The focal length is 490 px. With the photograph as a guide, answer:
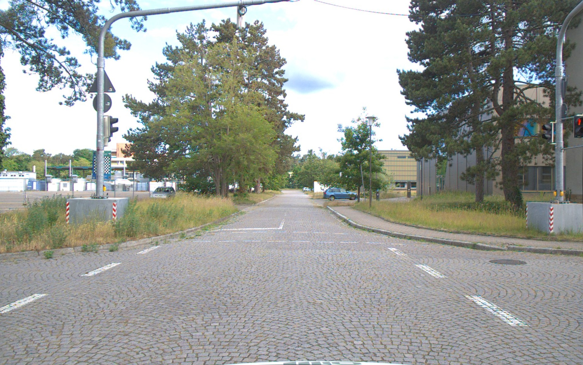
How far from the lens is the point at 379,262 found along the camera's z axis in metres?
9.99

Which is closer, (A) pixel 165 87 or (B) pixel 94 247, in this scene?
(B) pixel 94 247

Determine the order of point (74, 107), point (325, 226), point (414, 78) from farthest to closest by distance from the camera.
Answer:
1. point (414, 78)
2. point (74, 107)
3. point (325, 226)

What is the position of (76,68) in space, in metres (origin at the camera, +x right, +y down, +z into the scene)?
(-8.90, -4.27, 19.87)

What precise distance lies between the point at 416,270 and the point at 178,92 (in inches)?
1605

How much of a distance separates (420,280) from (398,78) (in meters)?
27.3

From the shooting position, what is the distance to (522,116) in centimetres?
2562

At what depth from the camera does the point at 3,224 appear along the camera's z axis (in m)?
13.8

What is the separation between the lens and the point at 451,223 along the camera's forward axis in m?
18.3

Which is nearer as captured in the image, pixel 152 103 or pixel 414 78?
pixel 414 78

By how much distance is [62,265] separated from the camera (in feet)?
31.7

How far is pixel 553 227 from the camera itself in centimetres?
1465

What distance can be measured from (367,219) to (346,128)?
19.6 meters

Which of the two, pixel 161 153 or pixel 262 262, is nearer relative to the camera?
pixel 262 262

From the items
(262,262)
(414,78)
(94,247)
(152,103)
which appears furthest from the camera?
(152,103)

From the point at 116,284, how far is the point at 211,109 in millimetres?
39476

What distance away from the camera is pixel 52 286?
24.9ft

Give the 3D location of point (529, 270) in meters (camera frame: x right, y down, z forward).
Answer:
(4.33, 1.60, 9.11)

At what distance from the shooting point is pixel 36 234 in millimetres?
11661

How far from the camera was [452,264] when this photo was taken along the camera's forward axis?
9.70 meters

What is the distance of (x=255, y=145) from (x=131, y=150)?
15391mm

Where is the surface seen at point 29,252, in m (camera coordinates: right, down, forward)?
(-5.87, 1.52, 10.80)

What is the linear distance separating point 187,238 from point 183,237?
14 cm
